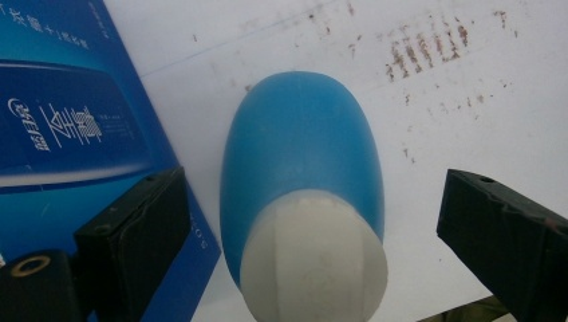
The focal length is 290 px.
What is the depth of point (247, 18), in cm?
23.0
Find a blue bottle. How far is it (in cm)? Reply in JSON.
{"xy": [302, 222], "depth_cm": 6.1}
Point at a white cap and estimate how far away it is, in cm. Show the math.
Position in the image: (314, 262)
Opposite edges: (243, 256), (385, 256)
Apparent size = 385 - 243 = 142 px
True size ≈ 3.0 cm
Depth = focal length · true size / apparent size = 290 · 3.0 / 142 = 6.1 cm
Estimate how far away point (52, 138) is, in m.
0.120
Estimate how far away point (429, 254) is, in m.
0.269
